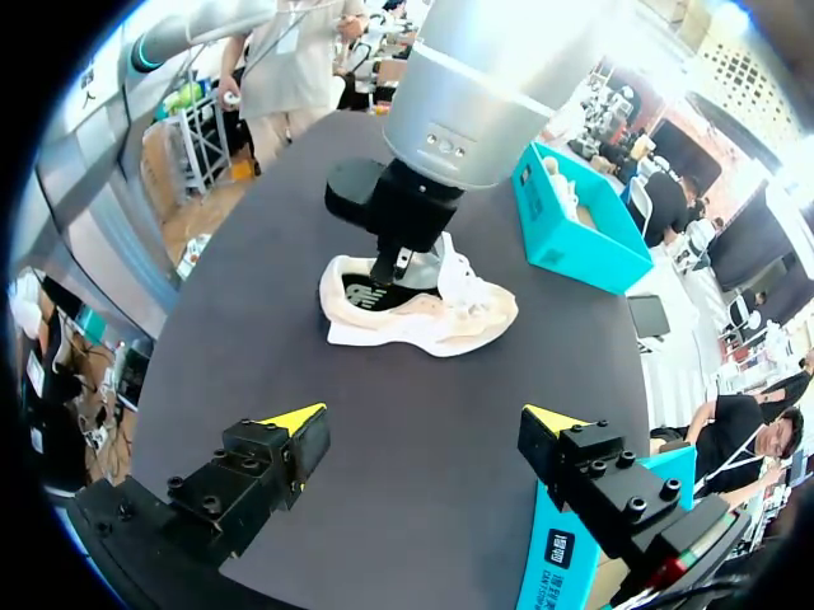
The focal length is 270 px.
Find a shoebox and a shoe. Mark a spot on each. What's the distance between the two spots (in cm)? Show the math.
Shoebox: pixel (598, 248), depth: about 44.7 cm
Shoe: pixel (448, 317), depth: about 33.6 cm
Gap in the image plane: about 34.6 cm
Depth gap = 44.7 - 33.6 = 11.1 cm
Distance = sqrt(gap in the image plane^2 + depth gap^2) = sqrt(34.6^2 + 11.1^2) = 36.3 cm
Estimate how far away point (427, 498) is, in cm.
28.5
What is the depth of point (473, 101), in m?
0.102
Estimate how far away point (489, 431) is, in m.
0.346
